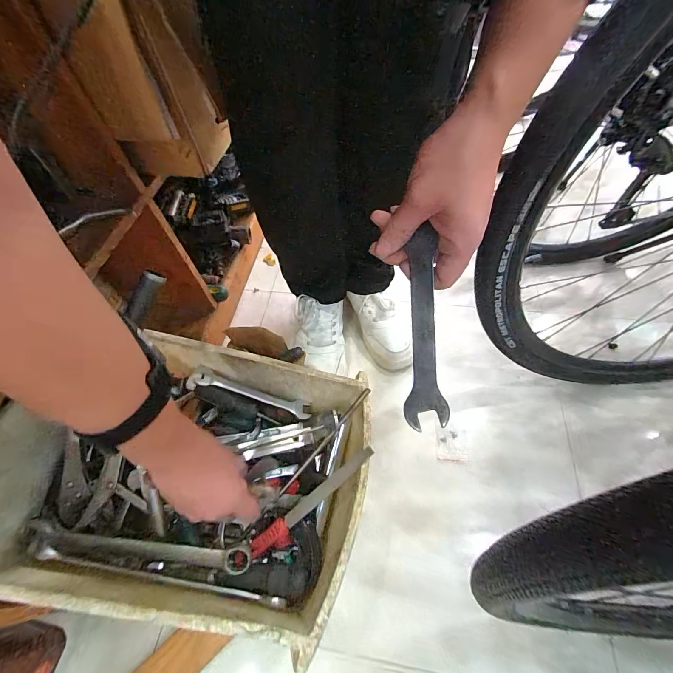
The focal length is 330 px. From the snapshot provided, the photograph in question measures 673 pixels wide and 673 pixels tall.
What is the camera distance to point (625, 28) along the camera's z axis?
0.847 ft

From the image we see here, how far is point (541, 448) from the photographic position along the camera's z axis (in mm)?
566

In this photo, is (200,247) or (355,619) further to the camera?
(200,247)

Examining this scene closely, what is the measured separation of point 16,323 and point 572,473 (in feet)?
2.315

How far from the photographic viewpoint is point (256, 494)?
0.359 metres

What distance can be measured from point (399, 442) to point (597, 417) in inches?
14.44

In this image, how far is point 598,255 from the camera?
2.492 feet

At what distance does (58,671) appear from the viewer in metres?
0.453

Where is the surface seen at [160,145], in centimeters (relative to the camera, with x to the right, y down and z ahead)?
(-22.1, -23.9, 41.5)

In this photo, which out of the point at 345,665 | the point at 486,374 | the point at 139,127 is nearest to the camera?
the point at 139,127

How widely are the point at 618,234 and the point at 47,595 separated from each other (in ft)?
3.568

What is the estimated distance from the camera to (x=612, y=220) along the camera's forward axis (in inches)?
25.58

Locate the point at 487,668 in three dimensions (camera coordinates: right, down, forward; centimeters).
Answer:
(19.9, 43.5, 43.3)

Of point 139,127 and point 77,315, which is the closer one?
point 77,315

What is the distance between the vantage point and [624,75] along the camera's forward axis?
0.258 m

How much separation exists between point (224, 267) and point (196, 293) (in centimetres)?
10.9

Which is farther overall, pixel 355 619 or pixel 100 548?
pixel 355 619

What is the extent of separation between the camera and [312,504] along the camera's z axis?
417mm

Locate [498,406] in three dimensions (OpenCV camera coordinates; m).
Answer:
(0.297, 0.129, 0.608)

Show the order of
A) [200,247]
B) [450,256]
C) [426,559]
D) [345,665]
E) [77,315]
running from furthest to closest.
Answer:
[200,247] > [426,559] > [345,665] > [450,256] > [77,315]

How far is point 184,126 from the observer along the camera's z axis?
402mm

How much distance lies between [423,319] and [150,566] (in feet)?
1.434

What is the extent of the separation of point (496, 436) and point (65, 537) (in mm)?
633
